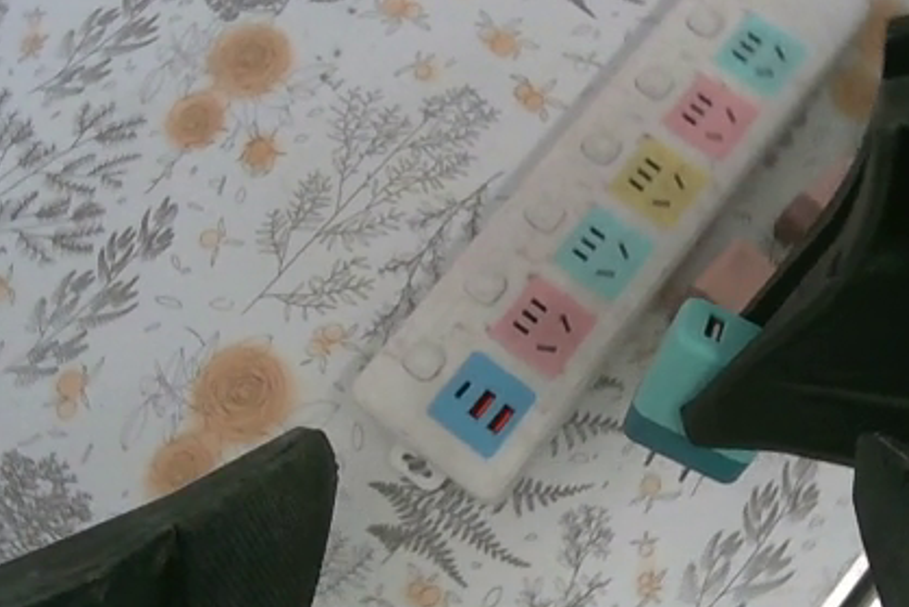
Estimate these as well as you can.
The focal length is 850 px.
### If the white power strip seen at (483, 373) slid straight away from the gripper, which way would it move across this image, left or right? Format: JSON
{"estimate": "left"}

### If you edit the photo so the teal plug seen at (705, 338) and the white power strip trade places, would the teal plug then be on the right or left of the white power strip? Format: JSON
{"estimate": "left"}

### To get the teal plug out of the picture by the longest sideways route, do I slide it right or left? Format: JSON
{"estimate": "left"}

